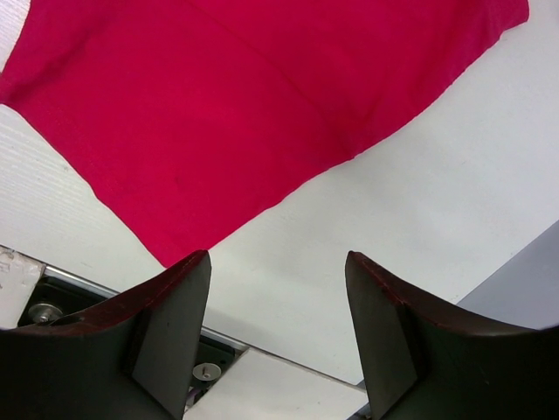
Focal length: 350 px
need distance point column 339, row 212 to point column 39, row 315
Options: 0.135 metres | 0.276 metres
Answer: 0.276 metres
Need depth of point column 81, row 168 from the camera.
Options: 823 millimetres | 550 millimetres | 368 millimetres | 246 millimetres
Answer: 246 millimetres
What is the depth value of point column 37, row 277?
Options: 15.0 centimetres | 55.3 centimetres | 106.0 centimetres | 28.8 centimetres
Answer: 28.8 centimetres
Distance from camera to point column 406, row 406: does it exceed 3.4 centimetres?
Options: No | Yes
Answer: Yes
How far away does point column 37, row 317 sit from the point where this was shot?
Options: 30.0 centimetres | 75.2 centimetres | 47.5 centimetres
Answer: 30.0 centimetres
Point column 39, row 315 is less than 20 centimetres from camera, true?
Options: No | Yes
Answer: No
